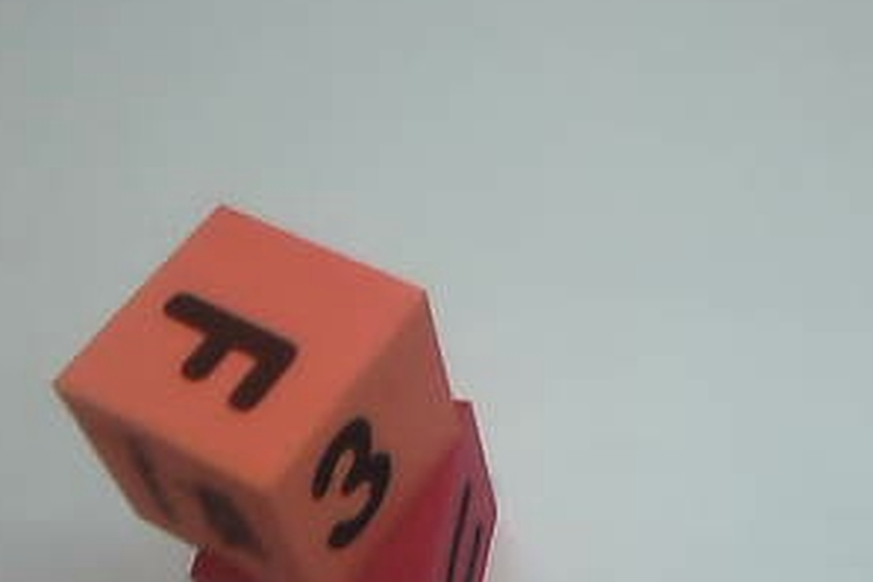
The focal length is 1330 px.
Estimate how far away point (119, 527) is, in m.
0.343
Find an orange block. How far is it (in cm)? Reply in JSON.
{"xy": [266, 398], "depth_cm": 23.7}
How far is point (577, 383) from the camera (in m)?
0.355
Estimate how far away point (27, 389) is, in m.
0.373
